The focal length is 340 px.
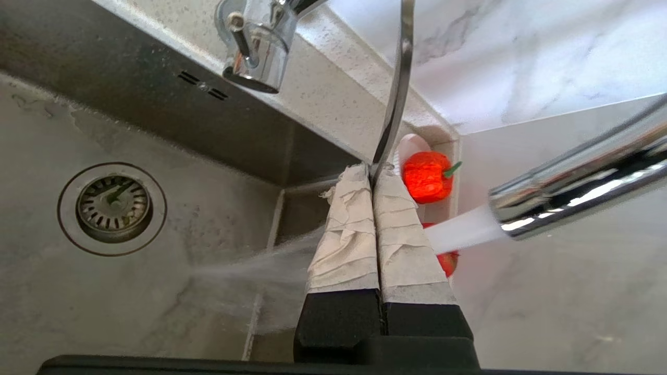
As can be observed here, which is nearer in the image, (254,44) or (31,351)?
(254,44)

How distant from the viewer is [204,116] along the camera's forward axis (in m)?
0.43

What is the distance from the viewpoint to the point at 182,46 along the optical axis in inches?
12.18

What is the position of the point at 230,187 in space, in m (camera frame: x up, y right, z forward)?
(0.008, -0.176, 0.573)

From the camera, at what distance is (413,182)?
0.50m

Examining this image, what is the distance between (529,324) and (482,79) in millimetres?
331

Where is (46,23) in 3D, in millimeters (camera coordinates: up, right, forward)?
(155, -265, 309)

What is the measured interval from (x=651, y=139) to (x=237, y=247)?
544 millimetres

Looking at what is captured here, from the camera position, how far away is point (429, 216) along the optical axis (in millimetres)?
521

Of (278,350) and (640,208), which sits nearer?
(640,208)

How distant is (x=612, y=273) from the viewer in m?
0.38

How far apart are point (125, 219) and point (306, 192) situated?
282mm

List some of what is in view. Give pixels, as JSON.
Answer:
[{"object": "thin silver spoon", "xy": [398, 83]}]

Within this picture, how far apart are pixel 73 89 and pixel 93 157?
86 mm

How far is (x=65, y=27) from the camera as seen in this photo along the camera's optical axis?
1.025 feet

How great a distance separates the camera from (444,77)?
478 millimetres

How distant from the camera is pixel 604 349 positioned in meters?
0.37
